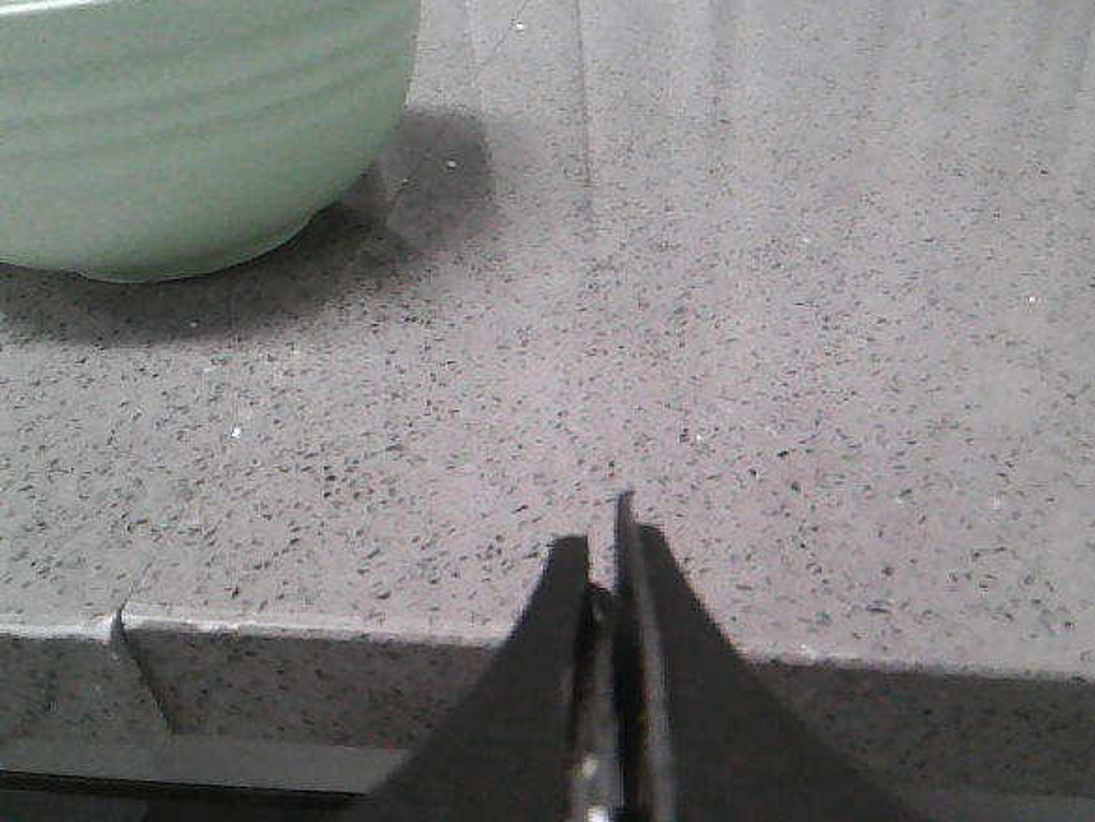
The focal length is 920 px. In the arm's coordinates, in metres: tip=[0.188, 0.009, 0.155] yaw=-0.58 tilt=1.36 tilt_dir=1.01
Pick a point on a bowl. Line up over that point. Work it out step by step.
Bowl: pixel (186, 90)
Going straight down, the gripper lands: below the picture
Error right in the picture ≈ -0.101 m
Error up in the picture ≈ 0.144 m
Picture right, in the arm's axes = (cos(yaw), sin(yaw)) = (cos(-0.58), sin(-0.58)) = (0.836, -0.548)
Picture up, in the arm's axes = (-sin(yaw), cos(yaw)) = (0.548, 0.836)
Move = error right × picture right + error up × picture up = -0.101 × (0.836, -0.548) + 0.144 × (0.548, 0.836) = (-0.006, 0.176) m
New position = tip + move = (0.188, 0.009) + (-0.006, 0.176) = (0.182, 0.185) m
Length of the move = √((-0.006)² + 0.176²) = 0.176 m
Lined up already (within 0.02 m)? 0.176 ≥ 0.02, so no
